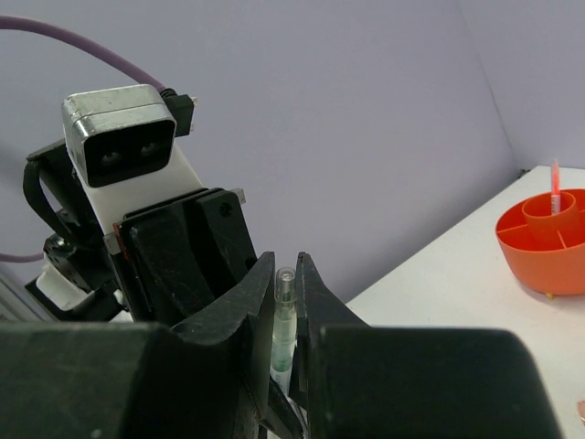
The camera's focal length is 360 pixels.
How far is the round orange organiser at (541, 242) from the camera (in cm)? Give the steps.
True size: about 13.8 cm
Opposite edges: (540, 195), (540, 292)
Size in the image = 292 - 195 = 97 px
Depth = focal length * true size / size in the image = 360 * 13.8 / 97 = 51.2 cm
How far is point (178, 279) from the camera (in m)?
0.168
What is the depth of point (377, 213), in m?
0.780
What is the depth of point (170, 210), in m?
0.174
